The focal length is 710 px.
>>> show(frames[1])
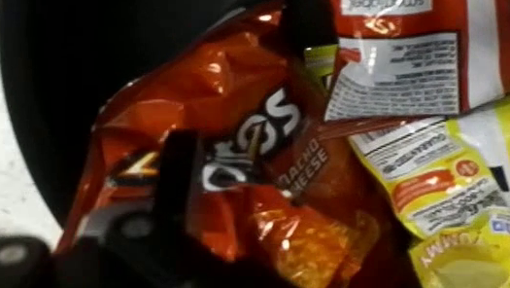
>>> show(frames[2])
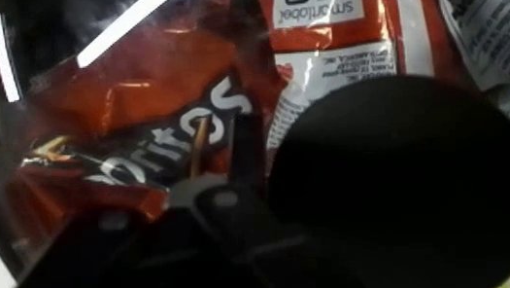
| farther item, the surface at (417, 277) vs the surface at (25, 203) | The surface at (25, 203) |
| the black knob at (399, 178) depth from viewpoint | 14.9 cm |
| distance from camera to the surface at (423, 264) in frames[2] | 15.3 cm |
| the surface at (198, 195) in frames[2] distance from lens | 12.6 cm |
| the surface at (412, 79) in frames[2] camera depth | 14.8 cm |
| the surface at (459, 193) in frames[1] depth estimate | 25.8 cm |
